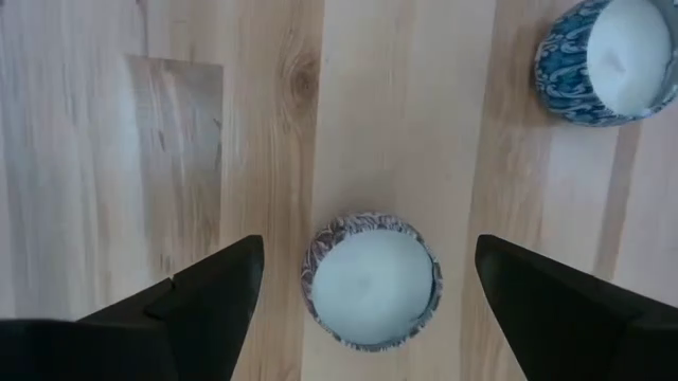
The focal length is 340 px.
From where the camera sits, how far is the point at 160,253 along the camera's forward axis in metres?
0.14

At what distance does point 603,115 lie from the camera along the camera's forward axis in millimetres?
156

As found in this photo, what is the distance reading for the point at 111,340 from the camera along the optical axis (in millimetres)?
46

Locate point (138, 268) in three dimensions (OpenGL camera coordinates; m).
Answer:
(-0.086, -0.032, -0.144)

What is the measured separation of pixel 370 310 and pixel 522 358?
70 mm

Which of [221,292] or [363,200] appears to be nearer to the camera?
[221,292]

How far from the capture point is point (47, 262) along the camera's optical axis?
13.8 cm

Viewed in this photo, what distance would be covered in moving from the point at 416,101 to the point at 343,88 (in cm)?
3.6

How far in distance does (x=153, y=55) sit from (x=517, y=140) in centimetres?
17.5

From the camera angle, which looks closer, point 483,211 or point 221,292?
point 221,292

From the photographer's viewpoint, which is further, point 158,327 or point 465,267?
point 465,267

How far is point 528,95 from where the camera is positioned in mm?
176

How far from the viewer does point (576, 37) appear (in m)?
0.15

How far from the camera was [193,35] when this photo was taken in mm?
142

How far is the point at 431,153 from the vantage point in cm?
16.7

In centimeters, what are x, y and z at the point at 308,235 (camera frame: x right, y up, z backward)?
(-1.5, -1.9, -15.6)

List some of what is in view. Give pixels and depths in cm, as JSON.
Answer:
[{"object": "blue-patterned tealight candle", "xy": [627, 58], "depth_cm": 15.7}]

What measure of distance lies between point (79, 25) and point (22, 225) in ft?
0.27
